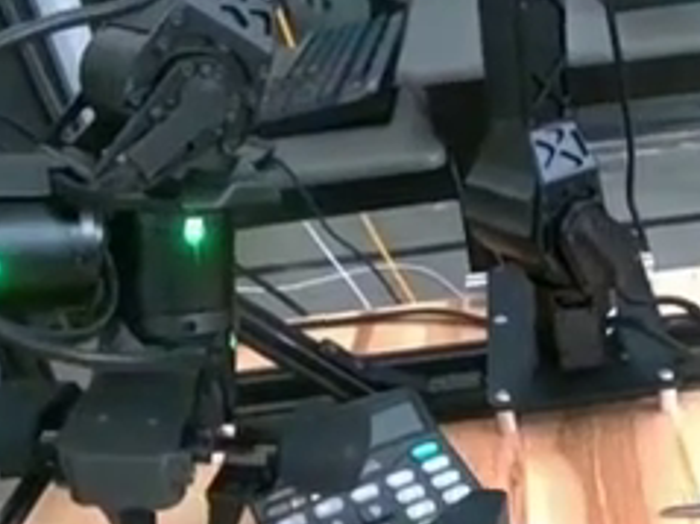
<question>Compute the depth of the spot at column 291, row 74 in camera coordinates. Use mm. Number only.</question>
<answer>1230</answer>
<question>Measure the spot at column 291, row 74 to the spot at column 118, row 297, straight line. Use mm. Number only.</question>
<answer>828</answer>
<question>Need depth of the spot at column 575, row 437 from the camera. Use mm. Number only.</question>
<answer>584</answer>
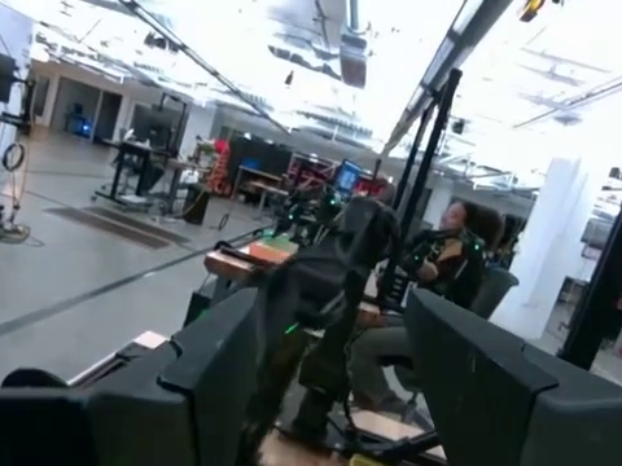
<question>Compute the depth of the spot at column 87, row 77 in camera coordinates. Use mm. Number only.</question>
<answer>5594</answer>
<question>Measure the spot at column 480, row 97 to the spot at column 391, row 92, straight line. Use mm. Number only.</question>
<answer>1059</answer>
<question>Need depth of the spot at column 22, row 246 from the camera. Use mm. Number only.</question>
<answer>3568</answer>
